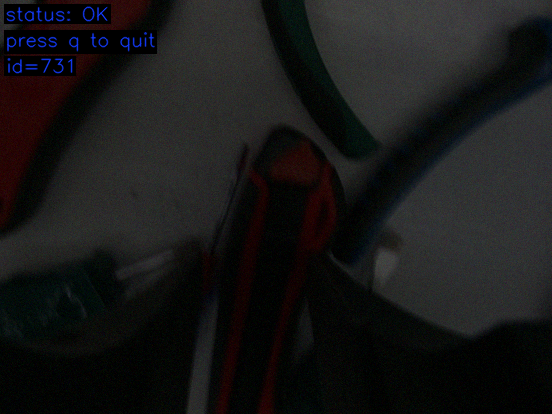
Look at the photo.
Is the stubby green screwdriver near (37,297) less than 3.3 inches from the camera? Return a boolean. False
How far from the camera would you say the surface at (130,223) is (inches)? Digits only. 6.5
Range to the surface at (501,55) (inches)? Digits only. 5.8
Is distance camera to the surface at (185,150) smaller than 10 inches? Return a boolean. True
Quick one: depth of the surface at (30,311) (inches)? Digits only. 5.8
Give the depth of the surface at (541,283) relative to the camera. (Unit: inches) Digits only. 6.8
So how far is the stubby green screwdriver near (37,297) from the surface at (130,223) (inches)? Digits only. 1.7
